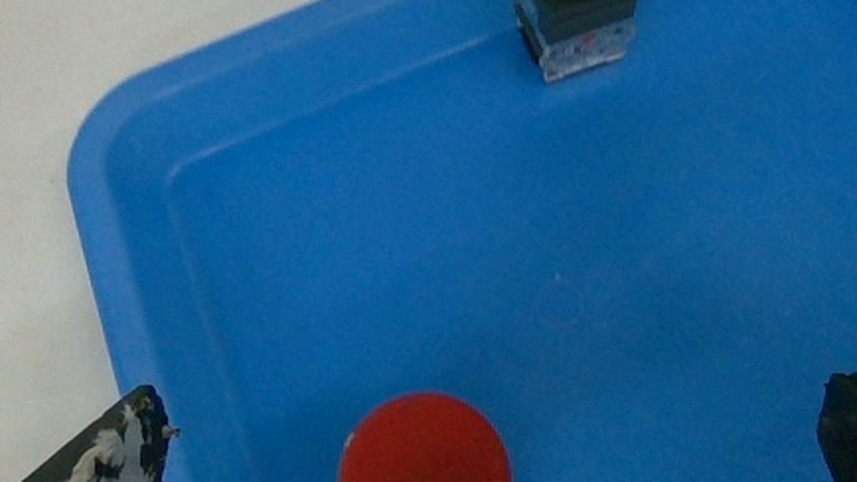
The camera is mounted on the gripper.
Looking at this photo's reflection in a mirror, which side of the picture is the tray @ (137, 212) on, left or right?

right

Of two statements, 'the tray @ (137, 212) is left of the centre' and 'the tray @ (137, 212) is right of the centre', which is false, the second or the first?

the second

